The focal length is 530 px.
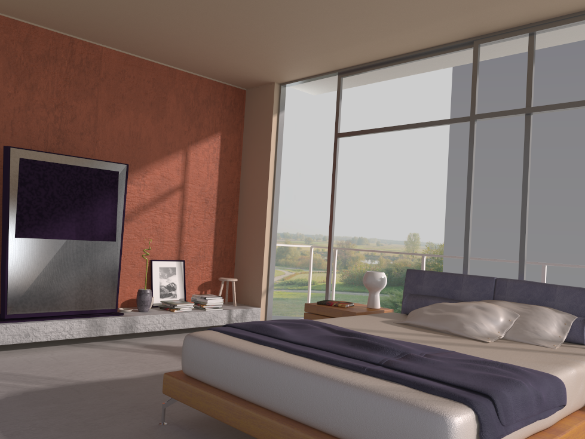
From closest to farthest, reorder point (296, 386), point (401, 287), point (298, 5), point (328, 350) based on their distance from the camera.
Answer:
point (296, 386) < point (328, 350) < point (298, 5) < point (401, 287)

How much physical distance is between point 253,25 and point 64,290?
3102mm

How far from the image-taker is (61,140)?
5510mm

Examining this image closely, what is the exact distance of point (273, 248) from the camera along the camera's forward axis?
6802 millimetres

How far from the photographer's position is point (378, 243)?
79.0 feet

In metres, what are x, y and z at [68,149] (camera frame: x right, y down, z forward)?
(-2.35, -0.73, 5.56)

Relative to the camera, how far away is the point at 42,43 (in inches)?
211

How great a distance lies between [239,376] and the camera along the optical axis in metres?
2.79

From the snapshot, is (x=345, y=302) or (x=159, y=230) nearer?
(x=345, y=302)

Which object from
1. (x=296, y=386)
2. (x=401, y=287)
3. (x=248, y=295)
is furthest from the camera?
(x=401, y=287)

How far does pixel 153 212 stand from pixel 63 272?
56.0 inches

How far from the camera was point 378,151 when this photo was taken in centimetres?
2420

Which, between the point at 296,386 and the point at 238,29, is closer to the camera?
the point at 296,386

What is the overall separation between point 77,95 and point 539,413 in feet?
17.0

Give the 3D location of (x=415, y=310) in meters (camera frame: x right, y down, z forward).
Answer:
(0.95, 0.70, 4.07)

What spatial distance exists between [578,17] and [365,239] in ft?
65.3

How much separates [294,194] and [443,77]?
886 centimetres

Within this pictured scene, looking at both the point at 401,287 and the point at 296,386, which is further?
the point at 401,287

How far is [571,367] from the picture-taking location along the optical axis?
2.88m

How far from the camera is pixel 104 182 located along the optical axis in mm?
5425

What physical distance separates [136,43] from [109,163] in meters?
1.35

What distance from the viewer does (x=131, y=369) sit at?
4.44m

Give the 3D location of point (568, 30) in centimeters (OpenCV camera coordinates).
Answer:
(244, -168, 467)
